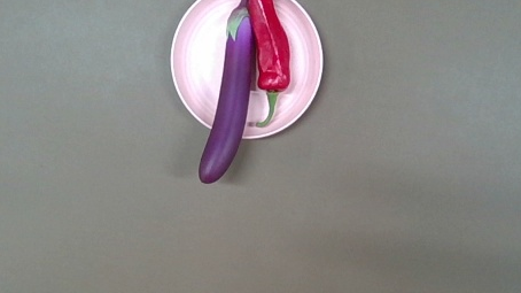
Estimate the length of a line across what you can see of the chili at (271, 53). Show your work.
Real size ≈ 4.1 cm
Endpoints: (257, 54), (289, 52)
Size in pixels = √((289 - 257)² + (54 - 52)²) = 32 px
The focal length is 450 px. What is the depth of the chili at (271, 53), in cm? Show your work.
Distance = focal length × real size / size in pixels = 450 × 4.1 / 32 = 57.7 cm
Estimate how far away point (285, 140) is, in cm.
62.4
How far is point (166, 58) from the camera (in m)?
0.605
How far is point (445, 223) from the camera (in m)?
0.645
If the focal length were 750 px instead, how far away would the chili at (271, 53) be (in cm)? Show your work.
Distance = focal length × real size / size in pixels = 750 × 4.1 / 32 = 96.1 cm
